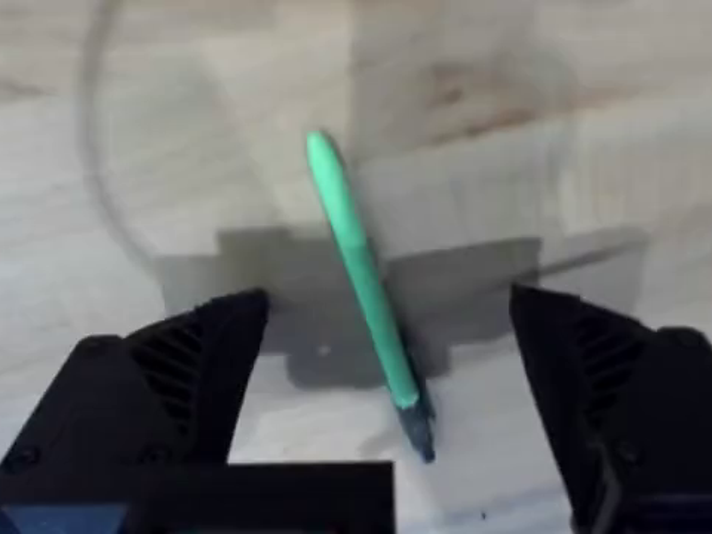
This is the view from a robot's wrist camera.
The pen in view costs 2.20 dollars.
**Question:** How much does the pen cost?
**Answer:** 2.20 dollars

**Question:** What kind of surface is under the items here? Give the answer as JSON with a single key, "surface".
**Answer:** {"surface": "pale, wood-grained surface with some darker marks"}

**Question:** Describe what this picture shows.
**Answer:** A slim green object that looks like a pen, with a dark tip, lies on a pale, wood-grained surface. The black fingers of a gripper come in from the lower left and lower right, and shadows fall across the surface. The picture is somewhat blurry.

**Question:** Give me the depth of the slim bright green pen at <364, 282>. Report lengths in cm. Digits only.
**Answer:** 20.0

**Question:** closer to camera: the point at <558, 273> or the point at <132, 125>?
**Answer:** point at <132, 125>

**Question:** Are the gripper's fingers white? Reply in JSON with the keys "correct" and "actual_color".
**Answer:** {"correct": false, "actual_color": "black"}

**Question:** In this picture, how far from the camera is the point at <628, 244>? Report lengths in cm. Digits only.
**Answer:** 20.7

